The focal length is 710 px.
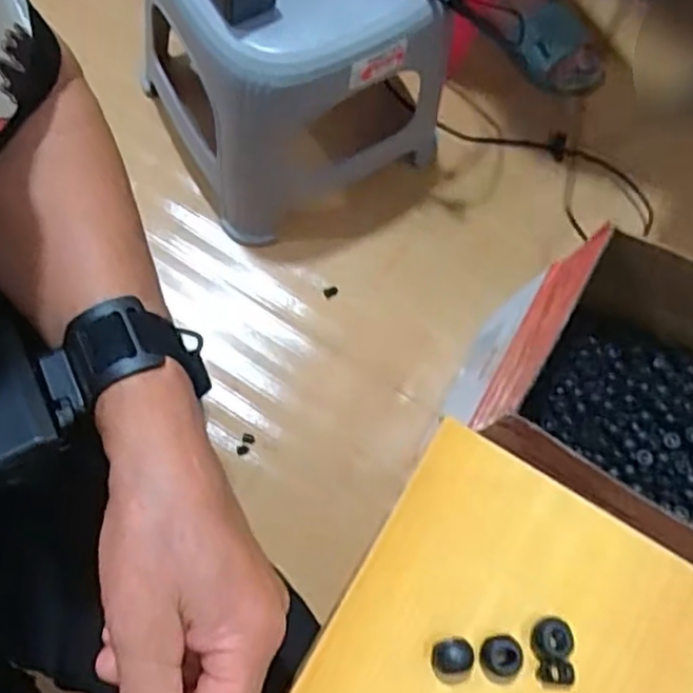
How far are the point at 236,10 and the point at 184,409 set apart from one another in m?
0.45

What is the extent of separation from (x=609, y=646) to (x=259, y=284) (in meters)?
0.61

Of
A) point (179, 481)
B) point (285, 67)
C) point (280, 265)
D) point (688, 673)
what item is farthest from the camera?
point (280, 265)

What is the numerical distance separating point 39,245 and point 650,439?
59.8cm

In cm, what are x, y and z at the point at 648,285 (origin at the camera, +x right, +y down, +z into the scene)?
(24.8, -5.2, 62.6)

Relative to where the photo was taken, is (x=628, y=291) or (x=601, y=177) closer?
(x=628, y=291)

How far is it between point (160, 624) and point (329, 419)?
644mm

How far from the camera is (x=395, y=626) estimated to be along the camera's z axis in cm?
33.5

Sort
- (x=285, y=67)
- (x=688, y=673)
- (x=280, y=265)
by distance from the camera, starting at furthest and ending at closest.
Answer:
(x=280, y=265)
(x=285, y=67)
(x=688, y=673)

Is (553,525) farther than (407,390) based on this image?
No

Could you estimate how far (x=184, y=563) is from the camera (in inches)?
10.31

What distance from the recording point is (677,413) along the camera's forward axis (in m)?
0.71

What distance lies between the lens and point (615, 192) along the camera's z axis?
0.93m

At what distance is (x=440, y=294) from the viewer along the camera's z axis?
2.961ft

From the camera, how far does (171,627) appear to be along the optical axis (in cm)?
25.8

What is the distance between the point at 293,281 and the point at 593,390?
1.178 ft

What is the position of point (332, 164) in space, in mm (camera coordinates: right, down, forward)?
(-20, -219, 849)

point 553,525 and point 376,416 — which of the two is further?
point 376,416

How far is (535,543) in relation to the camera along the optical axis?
1.157 feet

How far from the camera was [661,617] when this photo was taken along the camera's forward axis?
35.2 cm

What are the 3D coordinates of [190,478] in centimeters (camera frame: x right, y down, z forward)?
(-6.2, 5.1, 27.6)

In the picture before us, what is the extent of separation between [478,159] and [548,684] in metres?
0.72

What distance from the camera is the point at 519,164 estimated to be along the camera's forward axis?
0.94 m
